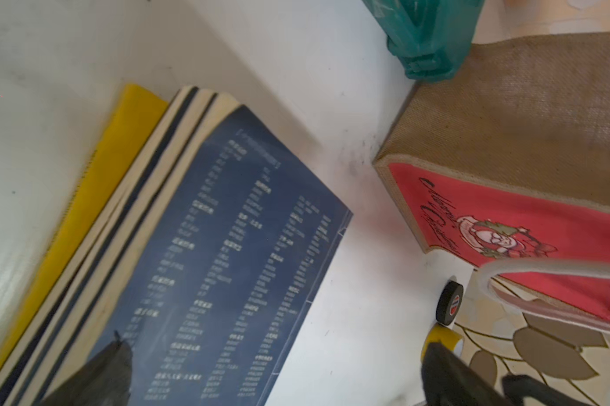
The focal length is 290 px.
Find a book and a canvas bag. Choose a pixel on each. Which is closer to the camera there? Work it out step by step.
Book: pixel (197, 275), depth ≈ 12.9 cm
Canvas bag: pixel (540, 156), depth ≈ 26.7 cm
Depths: 12.9 < 26.7
Closer: book
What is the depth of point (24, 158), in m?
0.143
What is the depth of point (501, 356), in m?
0.693
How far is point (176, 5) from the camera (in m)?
0.171
